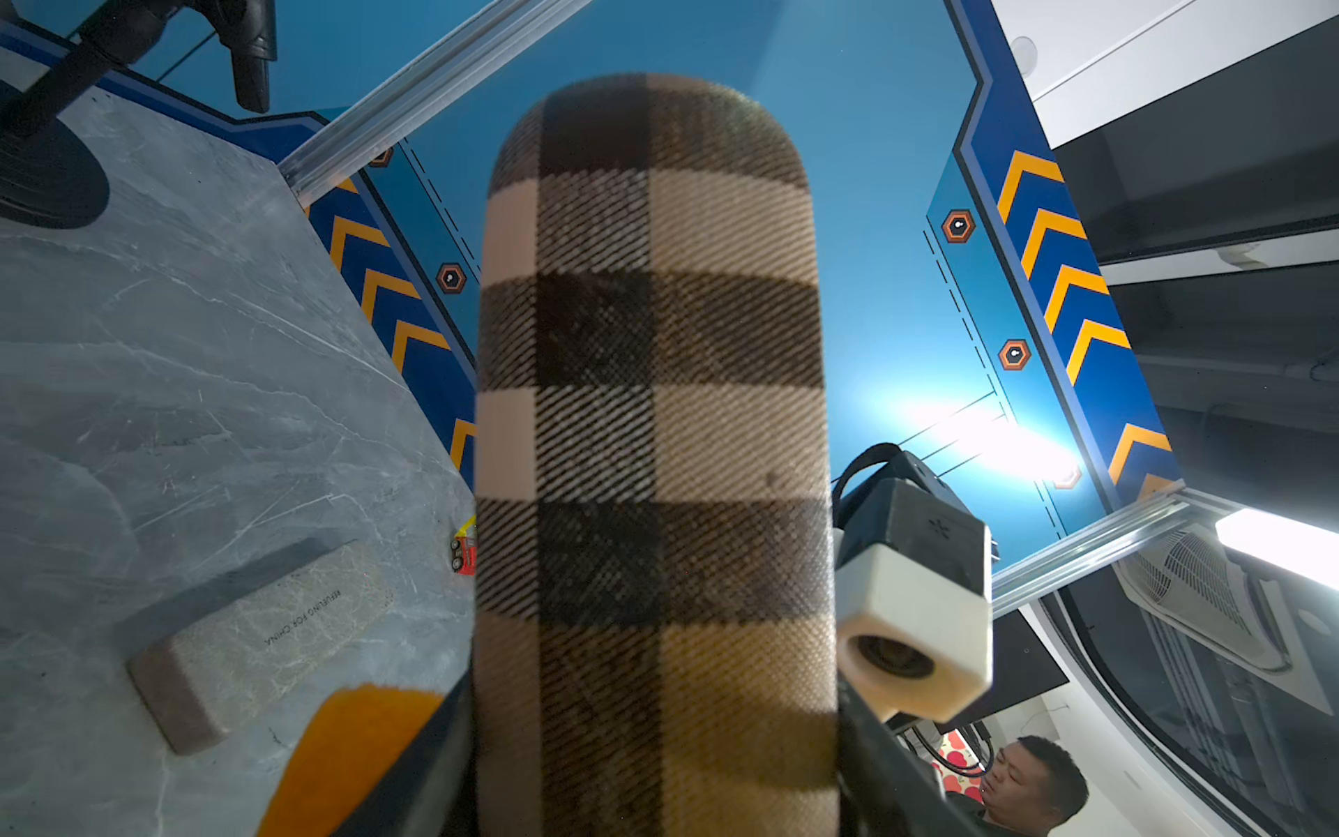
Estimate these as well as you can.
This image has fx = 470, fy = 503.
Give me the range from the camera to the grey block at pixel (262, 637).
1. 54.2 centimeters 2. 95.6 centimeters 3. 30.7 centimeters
3. 30.7 centimeters
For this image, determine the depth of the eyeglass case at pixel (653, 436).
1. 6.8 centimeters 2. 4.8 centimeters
1. 6.8 centimeters
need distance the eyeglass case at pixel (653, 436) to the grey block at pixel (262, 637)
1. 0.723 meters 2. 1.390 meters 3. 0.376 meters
3. 0.376 meters
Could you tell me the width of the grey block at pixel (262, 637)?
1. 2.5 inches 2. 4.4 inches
1. 2.5 inches
